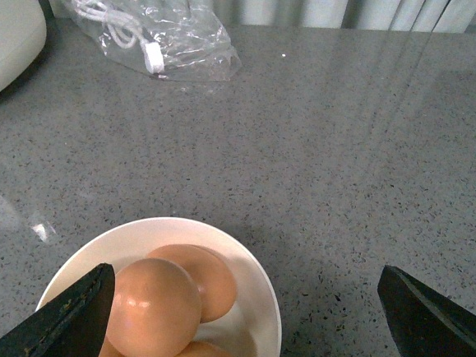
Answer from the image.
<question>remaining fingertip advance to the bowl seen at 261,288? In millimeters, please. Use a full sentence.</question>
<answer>Moving straight along its axis, the tool tip reaches the level of the bowl seen at 261,288 after 47mm.</answer>
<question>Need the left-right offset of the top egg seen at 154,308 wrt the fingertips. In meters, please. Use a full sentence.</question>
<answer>To line the gripper up with the top egg seen at 154,308, it needs to move 0.031m left.</answer>
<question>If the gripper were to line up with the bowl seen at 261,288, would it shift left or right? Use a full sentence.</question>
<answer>The bowl seen at 261,288 is positioned to the gripper's right.</answer>
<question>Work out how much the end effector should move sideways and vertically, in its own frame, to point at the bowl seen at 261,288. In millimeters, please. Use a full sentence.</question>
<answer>In gripper coordinates, pointing the fingers straight at the bowl seen at 261,288 calls for a shift of 17mm right and 52mm down.</answer>
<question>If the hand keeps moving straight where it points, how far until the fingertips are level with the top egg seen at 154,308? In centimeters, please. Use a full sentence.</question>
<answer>The approach depth from the fingertips to the top egg seen at 154,308 is about 1.2cm.</answer>
